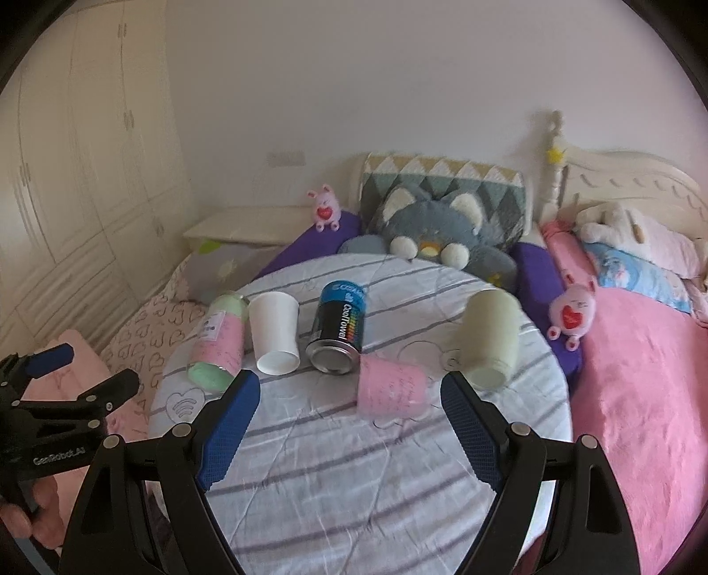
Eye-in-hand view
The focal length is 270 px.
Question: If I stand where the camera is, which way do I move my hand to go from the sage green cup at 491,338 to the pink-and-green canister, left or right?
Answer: Left.

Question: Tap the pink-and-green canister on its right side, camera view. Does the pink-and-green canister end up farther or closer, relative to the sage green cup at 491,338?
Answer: Farther.

